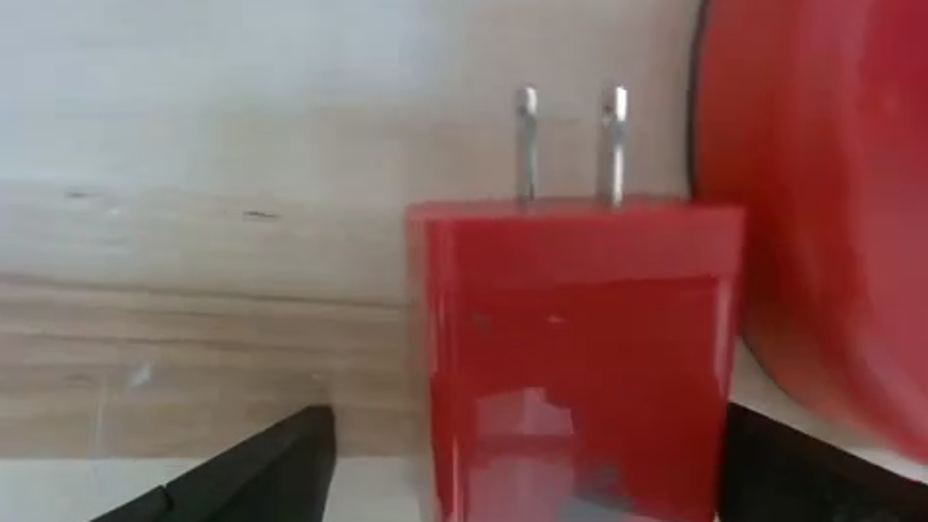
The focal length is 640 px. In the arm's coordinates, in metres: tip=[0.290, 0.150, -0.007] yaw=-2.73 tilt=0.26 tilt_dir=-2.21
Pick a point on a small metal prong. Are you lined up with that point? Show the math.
Small metal prong: pixel (614, 108)
Going straight down, the gripper lands at: (523, 433)
Offset right in the picture: about 0.016 m
Offset up in the picture: about 0.054 m
Picture right, in the arm's axes = (cos(yaw), sin(yaw)) = (cos(-2.73), sin(-2.73)) = (-0.916, -0.400)
Picture up, in the arm's axes = (-sin(yaw), cos(yaw)) = (0.400, -0.916)
Move = offset right * picture right + offset up * picture up = 0.016 * (-0.916, -0.400) + 0.054 * (0.400, -0.916) = (0.007, -0.056) m
Target = tip + move = (0.290, 0.150) + (0.007, -0.056) = (0.297, 0.094) m
Length of the move = sqrt(0.007^2 + (-0.056)^2) = 0.056 m
Lined up (within 0.02 m)? 0.056 >= 0.02, so no
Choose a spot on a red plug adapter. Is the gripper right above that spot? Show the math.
Red plug adapter: pixel (575, 290)
Going straight down, the gripper lands at: (523, 433)
Offset right in the picture: about 0.000 m
Offset up in the picture: about 0.028 m
Picture right, in the arm's axes = (cos(yaw), sin(yaw)) = (cos(-2.73), sin(-2.73)) = (-0.916, -0.400)
Picture up, in the arm's axes = (-sin(yaw), cos(yaw)) = (0.400, -0.916)
Move = offset right * picture right + offset up * picture up = 0.000 * (-0.916, -0.400) + 0.028 * (0.400, -0.916) = (0.011, -0.026) m
Target = tip + move = (0.290, 0.150) + (0.011, -0.026) = (0.301, 0.124) m
Length of the move = sqrt(0.011^2 + (-0.026)^2) = 0.028 m
Lined up (within 0.02 m)? 0.028 >= 0.02, so no
